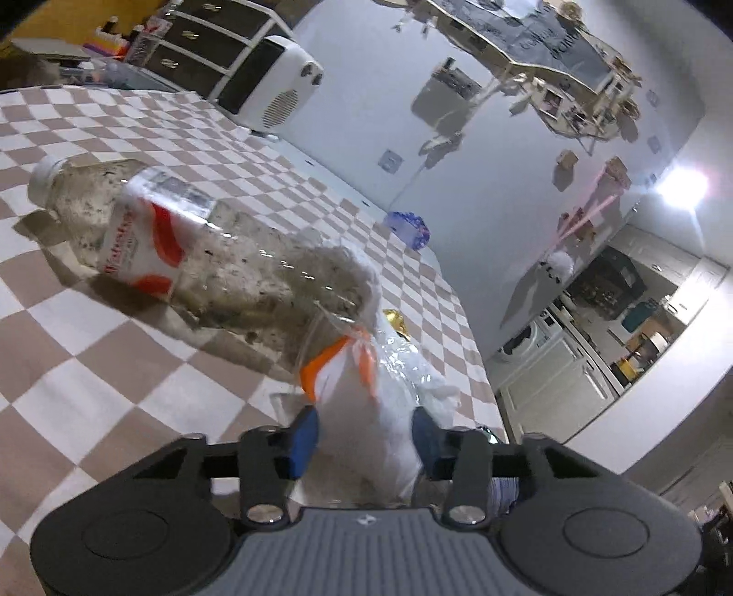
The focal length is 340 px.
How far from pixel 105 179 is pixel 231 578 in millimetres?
191

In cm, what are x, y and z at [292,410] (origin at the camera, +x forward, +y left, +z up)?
(19.4, 4.3, -4.4)

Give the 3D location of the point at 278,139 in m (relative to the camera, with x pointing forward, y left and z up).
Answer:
(0.820, 0.244, 0.543)

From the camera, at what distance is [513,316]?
3.501ft

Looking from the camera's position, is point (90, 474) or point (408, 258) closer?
point (90, 474)

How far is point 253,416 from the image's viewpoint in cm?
17.2

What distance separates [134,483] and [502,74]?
1.104 metres

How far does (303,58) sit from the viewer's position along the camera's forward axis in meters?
0.553

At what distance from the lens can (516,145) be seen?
32.11 inches

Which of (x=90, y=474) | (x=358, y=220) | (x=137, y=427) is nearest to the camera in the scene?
(x=90, y=474)

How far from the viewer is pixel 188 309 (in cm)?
18.3

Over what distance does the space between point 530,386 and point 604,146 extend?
1.969 metres

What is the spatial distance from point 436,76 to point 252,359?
3.019ft

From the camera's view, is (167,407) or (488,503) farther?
(167,407)

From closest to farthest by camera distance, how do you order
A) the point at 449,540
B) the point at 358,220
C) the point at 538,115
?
1. the point at 449,540
2. the point at 358,220
3. the point at 538,115

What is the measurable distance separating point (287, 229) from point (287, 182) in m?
0.194

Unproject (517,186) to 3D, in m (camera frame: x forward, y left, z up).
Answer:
(0.873, -0.444, 0.435)

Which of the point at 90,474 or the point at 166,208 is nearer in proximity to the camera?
the point at 90,474

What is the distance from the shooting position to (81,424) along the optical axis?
0.100m

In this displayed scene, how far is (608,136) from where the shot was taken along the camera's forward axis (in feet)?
2.415

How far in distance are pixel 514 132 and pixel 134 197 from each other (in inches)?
39.36

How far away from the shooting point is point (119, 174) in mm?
134

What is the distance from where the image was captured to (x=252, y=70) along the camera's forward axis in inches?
20.56
